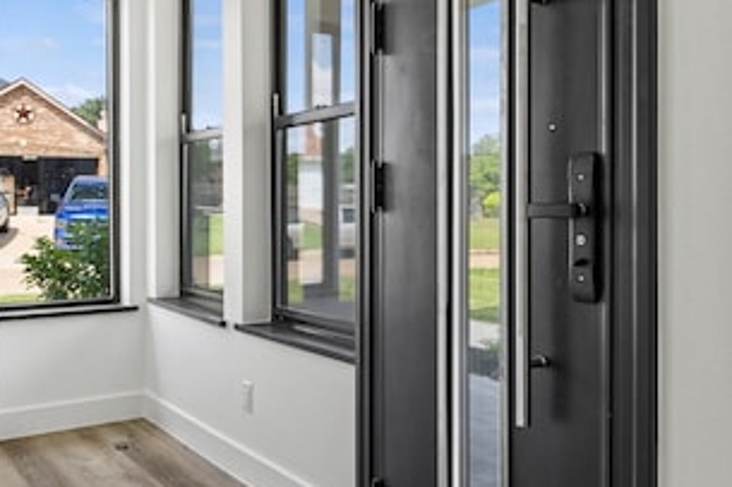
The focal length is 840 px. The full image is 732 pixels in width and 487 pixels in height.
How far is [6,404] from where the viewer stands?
4.10 m

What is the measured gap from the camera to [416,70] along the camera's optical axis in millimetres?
2346

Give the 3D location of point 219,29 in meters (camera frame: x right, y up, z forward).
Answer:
(-0.71, 1.05, 4.12)

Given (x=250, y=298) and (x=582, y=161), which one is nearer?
(x=582, y=161)

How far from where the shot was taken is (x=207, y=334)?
3.75 m

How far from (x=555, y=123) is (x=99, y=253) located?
3217mm

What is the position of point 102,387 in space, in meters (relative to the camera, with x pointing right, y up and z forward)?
(-1.34, -0.73, 4.36)

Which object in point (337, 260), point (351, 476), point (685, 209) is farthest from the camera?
point (337, 260)

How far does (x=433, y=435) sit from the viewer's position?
7.46ft

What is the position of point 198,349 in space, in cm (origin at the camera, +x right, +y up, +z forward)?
(-75, -47, 383)

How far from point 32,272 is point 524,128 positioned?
125 inches

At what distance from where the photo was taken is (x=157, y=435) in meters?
4.10

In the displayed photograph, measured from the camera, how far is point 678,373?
1.63 meters

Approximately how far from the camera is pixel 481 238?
7.02ft

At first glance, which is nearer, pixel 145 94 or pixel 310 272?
pixel 310 272

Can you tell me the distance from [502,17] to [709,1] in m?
0.56

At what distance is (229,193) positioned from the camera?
11.7ft

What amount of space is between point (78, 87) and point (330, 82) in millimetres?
1794

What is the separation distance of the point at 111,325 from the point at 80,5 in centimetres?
167

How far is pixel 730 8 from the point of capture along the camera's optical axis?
150cm

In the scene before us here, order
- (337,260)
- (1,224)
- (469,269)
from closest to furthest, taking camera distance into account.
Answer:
1. (469,269)
2. (337,260)
3. (1,224)

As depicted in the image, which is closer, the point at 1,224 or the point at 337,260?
the point at 337,260

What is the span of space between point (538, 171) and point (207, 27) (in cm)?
278
